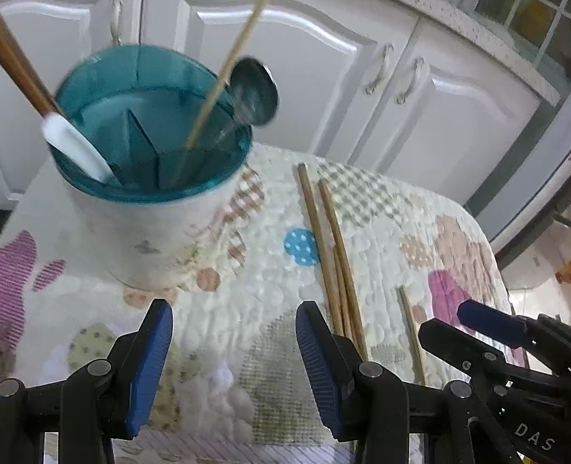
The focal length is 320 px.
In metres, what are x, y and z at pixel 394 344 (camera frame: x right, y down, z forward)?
(0.099, 0.098, 0.260)

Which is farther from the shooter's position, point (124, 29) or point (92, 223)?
point (124, 29)

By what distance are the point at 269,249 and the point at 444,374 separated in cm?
20.9

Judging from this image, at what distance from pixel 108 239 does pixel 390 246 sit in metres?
0.274

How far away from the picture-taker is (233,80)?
0.162 metres

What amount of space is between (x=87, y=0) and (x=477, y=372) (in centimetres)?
59.8

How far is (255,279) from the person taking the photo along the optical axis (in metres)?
0.257

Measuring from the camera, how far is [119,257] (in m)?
0.177

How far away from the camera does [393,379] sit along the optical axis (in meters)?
0.075

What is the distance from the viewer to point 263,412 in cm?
19.3

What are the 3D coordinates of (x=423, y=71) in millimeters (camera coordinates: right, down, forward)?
(270, -294, 503)

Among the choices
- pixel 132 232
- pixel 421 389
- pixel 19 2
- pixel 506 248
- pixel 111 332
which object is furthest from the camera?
pixel 506 248

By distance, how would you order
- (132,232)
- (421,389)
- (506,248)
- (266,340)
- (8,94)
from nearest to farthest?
(421,389)
(132,232)
(266,340)
(8,94)
(506,248)

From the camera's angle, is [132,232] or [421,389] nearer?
[421,389]

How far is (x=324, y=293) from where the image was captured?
0.270 m

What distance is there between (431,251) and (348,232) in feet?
0.382

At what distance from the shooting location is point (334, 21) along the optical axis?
1.388 feet

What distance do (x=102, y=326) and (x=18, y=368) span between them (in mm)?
74

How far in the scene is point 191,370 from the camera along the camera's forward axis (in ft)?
0.637

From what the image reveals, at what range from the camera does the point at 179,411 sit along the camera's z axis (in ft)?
0.575

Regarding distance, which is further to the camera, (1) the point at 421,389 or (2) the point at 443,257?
(2) the point at 443,257

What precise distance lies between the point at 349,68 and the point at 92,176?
48.7 cm

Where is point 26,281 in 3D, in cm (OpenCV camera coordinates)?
(-19.9, 3.9, 18.5)
